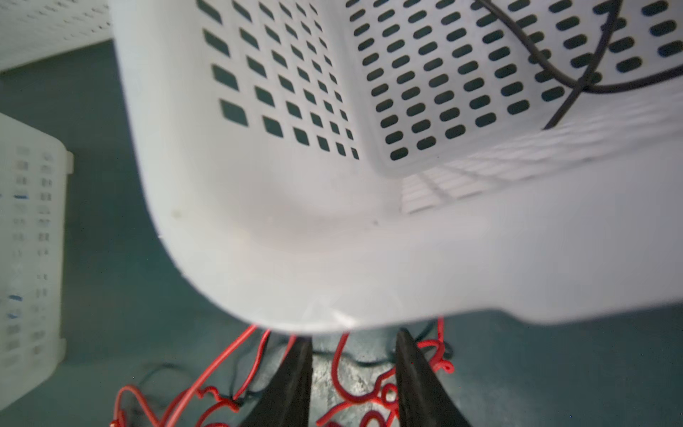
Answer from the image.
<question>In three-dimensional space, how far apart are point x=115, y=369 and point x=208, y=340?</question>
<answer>Approx. 9.8 cm</answer>
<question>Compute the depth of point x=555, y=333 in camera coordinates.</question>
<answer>Approx. 11.8 cm</answer>
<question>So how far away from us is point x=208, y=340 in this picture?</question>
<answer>Approx. 17.2 cm</answer>
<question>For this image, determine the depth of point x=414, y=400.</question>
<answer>Approx. 7.6 cm</answer>
